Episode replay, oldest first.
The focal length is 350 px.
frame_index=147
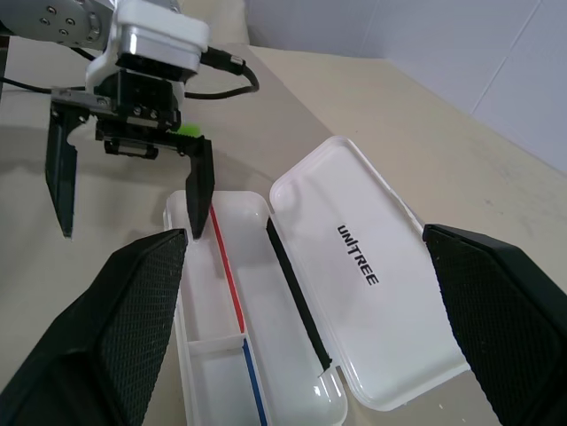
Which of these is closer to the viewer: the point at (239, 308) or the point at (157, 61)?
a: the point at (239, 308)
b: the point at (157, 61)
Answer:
b
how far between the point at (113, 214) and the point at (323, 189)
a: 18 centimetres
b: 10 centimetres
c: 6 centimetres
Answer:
a
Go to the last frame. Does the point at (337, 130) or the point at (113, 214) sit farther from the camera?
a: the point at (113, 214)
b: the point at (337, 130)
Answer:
b
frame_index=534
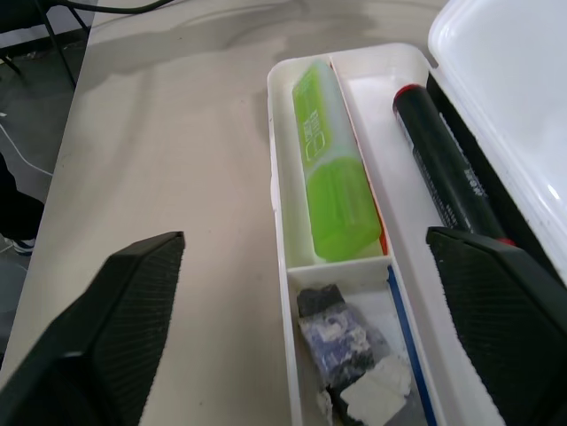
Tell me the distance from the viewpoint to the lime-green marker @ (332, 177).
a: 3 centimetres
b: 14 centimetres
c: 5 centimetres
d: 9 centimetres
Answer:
b
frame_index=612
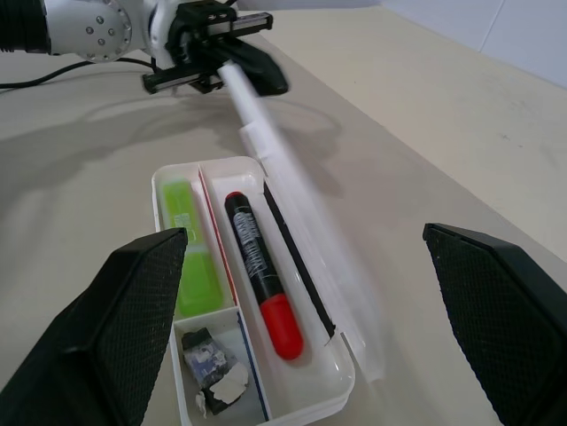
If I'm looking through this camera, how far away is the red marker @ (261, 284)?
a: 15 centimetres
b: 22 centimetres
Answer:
b
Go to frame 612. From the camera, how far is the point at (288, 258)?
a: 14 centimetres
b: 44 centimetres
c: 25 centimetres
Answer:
c
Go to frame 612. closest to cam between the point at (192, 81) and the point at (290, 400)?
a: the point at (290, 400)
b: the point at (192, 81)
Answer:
a
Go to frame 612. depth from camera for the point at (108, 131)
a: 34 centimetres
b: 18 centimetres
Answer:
a
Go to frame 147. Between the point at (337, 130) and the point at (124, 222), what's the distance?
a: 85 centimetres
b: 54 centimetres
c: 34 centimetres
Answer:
c
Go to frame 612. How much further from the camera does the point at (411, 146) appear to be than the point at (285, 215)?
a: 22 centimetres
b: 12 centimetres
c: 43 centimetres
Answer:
b
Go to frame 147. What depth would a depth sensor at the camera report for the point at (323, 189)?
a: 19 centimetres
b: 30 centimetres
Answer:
b
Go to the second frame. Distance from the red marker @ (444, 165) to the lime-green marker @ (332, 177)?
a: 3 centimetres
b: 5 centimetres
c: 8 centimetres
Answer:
b
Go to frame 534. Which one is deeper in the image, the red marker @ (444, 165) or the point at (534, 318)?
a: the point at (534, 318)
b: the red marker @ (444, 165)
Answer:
b
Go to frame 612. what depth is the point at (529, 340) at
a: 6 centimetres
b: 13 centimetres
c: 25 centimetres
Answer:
a
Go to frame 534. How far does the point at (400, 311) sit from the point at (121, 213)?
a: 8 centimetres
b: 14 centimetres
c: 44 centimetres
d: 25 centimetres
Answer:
b
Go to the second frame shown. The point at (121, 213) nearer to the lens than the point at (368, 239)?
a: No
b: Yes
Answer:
a
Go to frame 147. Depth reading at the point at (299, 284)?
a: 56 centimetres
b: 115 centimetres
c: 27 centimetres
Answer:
c
